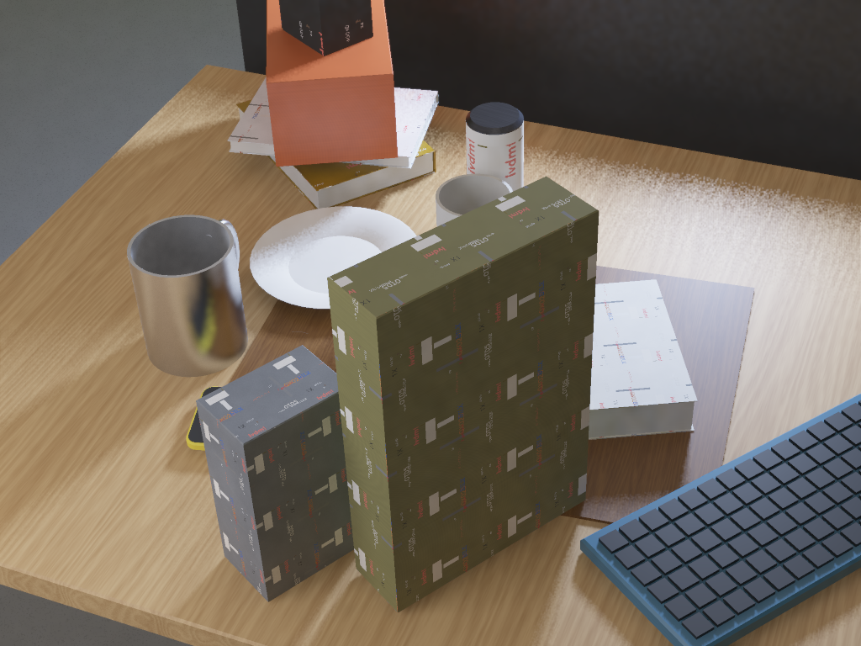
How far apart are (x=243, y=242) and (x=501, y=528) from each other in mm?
473

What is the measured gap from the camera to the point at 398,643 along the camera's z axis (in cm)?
103.3

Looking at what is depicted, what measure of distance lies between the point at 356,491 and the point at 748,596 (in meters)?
0.289

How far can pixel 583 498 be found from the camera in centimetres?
112.6

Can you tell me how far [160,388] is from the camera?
4.116ft

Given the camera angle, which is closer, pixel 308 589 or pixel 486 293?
pixel 486 293

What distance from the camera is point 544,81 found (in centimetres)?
165.8

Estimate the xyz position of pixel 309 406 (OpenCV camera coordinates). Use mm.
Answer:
(-82, 57, 991)

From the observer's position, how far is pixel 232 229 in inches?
51.10

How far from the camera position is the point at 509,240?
934mm

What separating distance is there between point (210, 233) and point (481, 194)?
0.253m

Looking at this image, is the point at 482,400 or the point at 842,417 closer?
the point at 482,400

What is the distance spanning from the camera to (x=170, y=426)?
3.990 ft

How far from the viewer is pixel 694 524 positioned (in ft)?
3.570

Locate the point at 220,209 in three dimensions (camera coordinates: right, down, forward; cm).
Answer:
(-21.1, -11.4, 146.2)

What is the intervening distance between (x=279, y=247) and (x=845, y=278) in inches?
20.84

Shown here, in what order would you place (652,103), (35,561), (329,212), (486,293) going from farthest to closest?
(652,103), (329,212), (35,561), (486,293)
